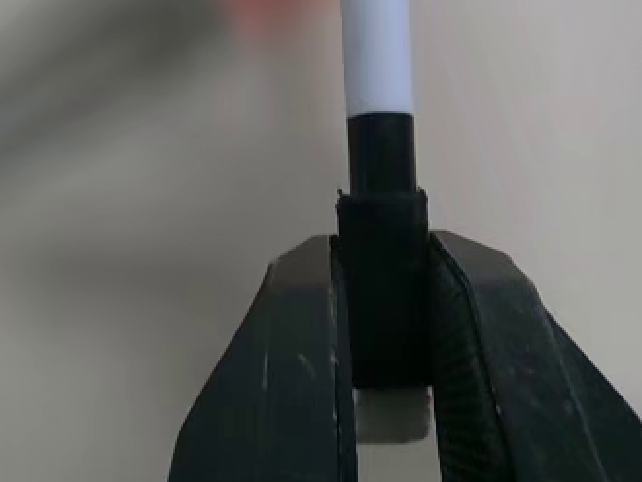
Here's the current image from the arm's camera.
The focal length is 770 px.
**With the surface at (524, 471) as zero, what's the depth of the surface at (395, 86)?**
Around 32mm

